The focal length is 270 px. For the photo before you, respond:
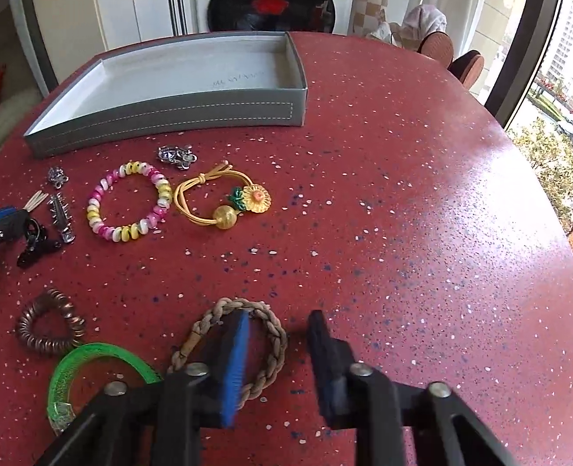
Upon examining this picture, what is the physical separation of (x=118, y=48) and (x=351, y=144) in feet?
1.872

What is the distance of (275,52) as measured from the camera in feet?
1.066

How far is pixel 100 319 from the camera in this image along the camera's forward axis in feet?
0.390

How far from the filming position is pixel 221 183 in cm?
17.7

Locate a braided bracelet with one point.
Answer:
(275,344)

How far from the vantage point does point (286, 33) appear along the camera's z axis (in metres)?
0.299

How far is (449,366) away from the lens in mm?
116

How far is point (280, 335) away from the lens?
0.403 ft

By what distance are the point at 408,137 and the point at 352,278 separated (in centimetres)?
16.5

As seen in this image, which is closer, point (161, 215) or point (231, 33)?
point (161, 215)

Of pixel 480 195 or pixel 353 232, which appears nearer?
pixel 353 232

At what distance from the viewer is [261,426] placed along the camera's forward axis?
0.099m

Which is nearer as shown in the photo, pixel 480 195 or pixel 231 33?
pixel 480 195

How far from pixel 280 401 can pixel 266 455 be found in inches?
1.10

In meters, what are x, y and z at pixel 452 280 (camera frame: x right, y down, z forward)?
(0.106, 0.028, 0.147)

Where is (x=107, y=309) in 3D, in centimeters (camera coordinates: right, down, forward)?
(-10.0, 4.1, 12.2)

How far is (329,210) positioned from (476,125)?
0.926ft

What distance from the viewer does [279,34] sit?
11.99 inches
